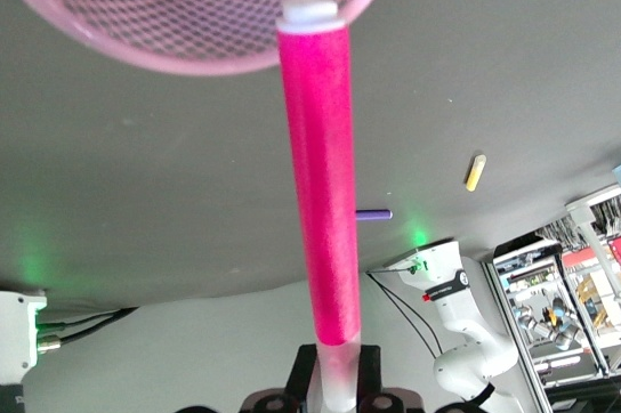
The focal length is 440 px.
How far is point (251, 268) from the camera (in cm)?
81.1
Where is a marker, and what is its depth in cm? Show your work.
Location: (322, 172)
Edges: (298, 205), (355, 202)
Size in the image = sqrt((355 - 298)**2 + (205 - 202)**2) = 57 px
Physical size ~ 1.3 cm
Depth = focal length * physical size / size in the image = 440 * 1.3 / 57 = 10.0 cm
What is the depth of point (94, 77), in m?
0.253
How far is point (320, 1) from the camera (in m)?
0.076
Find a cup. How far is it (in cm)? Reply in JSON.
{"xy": [172, 13], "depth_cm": 13.3}
